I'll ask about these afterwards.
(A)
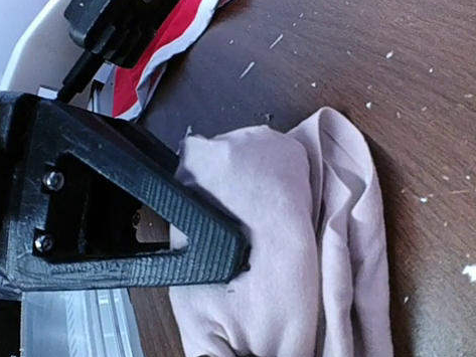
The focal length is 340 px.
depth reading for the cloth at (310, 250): 8.8 cm
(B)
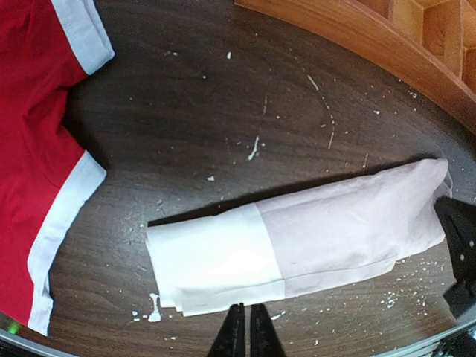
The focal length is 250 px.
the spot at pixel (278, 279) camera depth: 17.7 cm
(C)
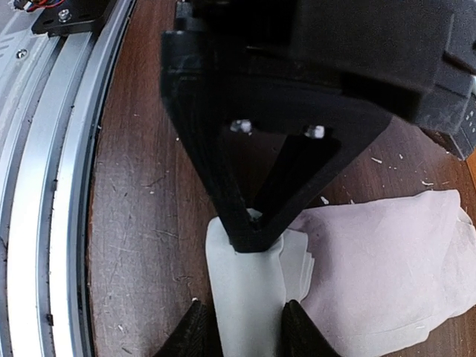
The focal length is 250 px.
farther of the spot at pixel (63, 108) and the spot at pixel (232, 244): The spot at pixel (63, 108)
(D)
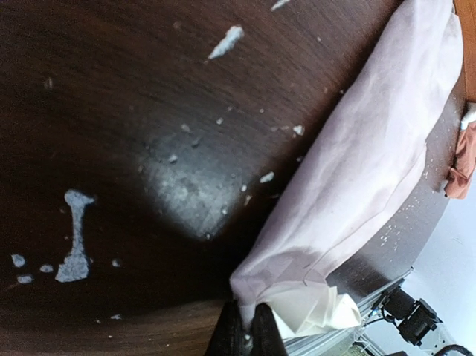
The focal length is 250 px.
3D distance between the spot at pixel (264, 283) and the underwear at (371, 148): 7.3 cm
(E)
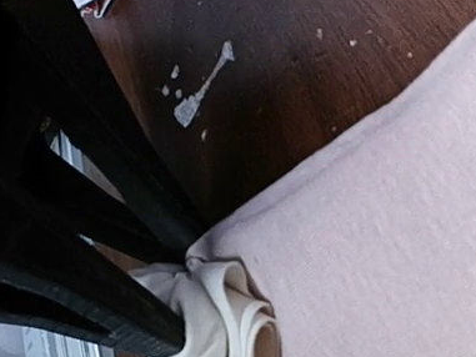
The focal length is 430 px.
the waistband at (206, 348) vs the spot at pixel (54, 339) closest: The waistband at (206, 348)
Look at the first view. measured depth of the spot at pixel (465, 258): 7.0 cm
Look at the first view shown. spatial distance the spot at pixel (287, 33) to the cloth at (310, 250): 11.3 cm
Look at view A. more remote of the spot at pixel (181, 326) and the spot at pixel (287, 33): The spot at pixel (287, 33)
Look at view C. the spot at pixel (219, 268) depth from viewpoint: 10.7 cm
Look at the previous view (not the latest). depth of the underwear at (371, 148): 9.9 cm
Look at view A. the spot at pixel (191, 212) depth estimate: 9.2 cm
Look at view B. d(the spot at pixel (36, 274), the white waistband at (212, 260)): 13.8 cm
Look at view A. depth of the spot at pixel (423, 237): 8.1 cm
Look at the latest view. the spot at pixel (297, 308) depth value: 8.6 cm
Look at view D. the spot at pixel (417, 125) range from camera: 12.1 cm
